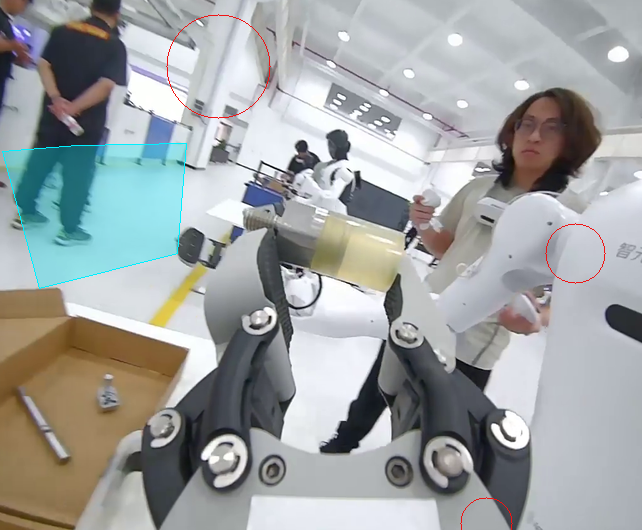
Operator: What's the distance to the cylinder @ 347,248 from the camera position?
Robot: ~4.7 in
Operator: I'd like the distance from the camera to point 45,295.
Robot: ~20.6 in
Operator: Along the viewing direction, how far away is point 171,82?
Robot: ~212.9 in
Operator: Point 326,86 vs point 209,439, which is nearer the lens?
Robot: point 209,439
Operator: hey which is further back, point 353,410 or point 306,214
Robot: point 353,410
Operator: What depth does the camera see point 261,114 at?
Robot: ~261.9 in
